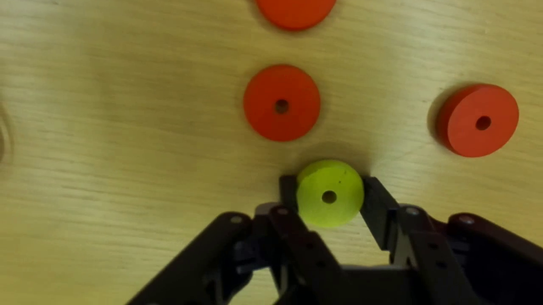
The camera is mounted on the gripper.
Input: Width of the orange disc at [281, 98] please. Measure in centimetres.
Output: 3.6 cm.
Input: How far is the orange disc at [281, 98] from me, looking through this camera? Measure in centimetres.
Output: 14.6 cm.
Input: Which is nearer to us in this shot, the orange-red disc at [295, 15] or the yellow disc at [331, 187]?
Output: The orange-red disc.
